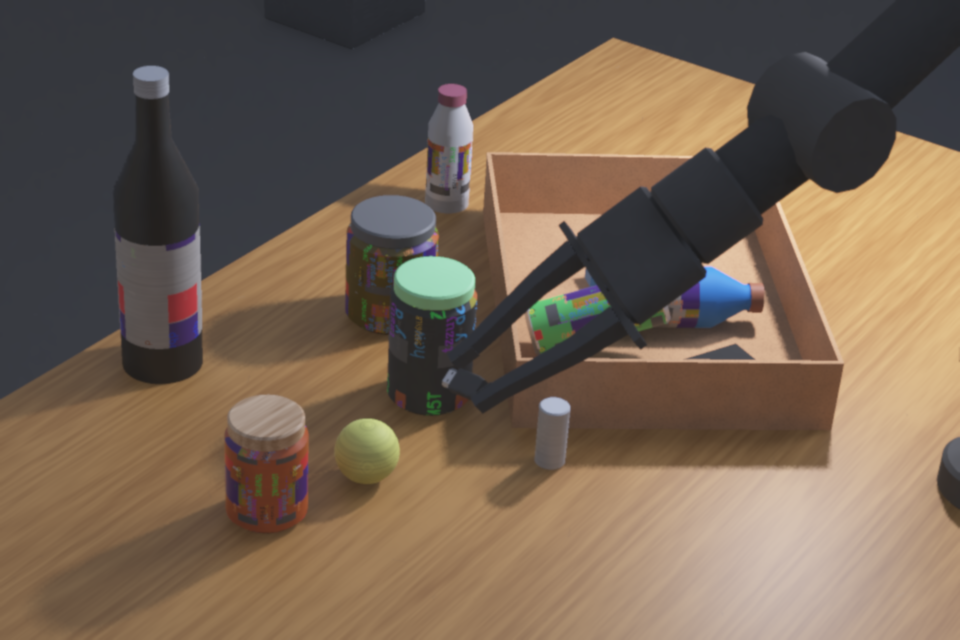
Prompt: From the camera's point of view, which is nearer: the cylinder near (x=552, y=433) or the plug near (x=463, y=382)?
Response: the plug

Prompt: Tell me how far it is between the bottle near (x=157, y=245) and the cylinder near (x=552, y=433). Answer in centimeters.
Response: ~39 centimetres

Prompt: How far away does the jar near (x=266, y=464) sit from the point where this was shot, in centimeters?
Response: ~156 centimetres

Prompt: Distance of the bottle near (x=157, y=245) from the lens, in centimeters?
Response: ~170 centimetres

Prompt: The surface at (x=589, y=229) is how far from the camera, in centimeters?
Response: ~134 centimetres

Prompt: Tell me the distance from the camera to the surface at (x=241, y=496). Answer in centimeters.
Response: ~158 centimetres

